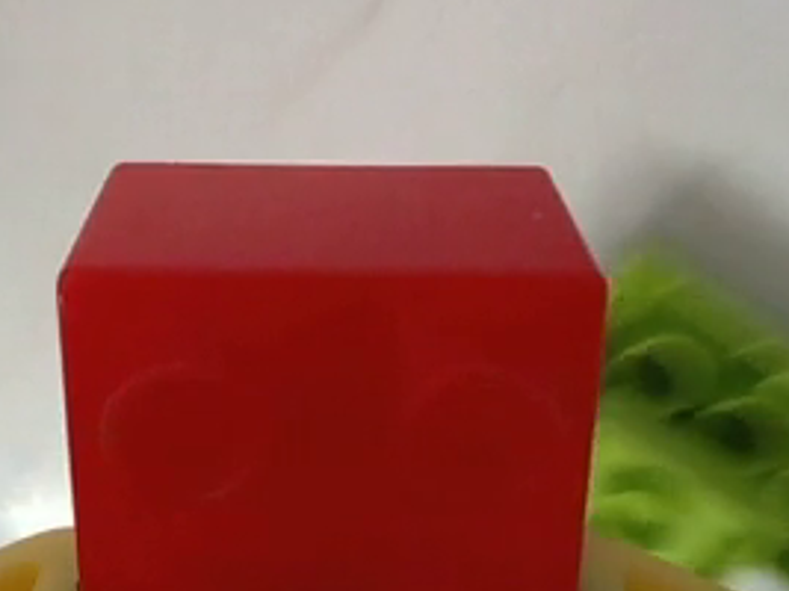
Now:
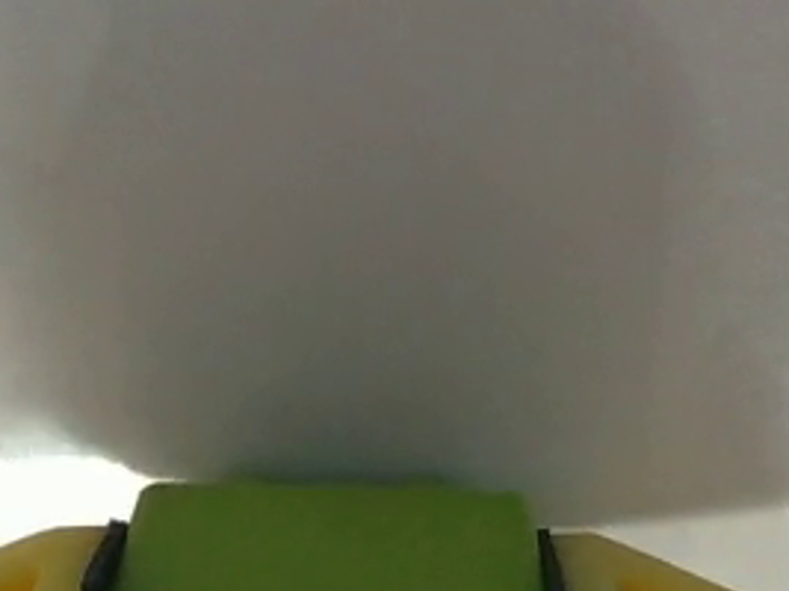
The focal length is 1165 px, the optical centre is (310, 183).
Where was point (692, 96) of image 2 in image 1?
out of view
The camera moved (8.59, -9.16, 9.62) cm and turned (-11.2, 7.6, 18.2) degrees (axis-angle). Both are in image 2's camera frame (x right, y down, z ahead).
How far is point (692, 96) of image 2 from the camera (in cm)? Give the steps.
Same point in image 1: out of view, so can't triangulate
Depth ≈ 8.7 cm
